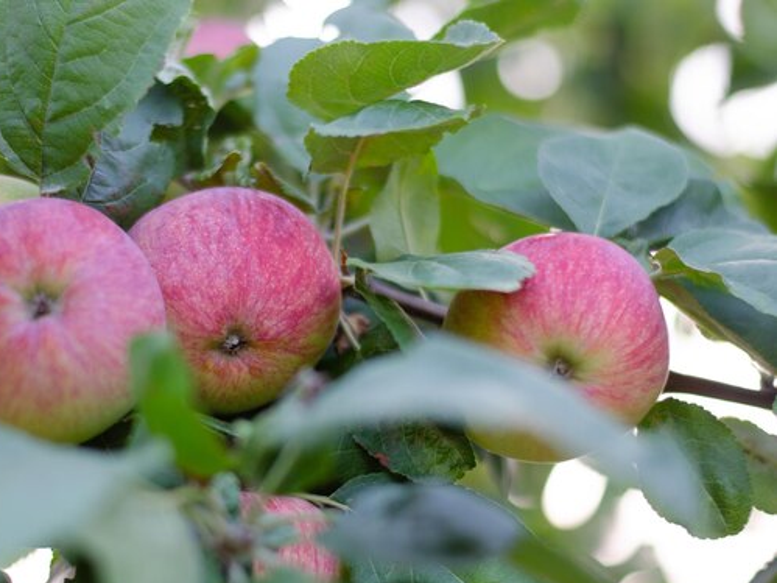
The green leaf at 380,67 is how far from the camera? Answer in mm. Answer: 610 millimetres.
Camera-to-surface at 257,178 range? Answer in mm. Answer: 673 millimetres.
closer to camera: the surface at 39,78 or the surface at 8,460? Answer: The surface at 8,460.
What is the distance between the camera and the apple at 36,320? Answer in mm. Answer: 549 millimetres.
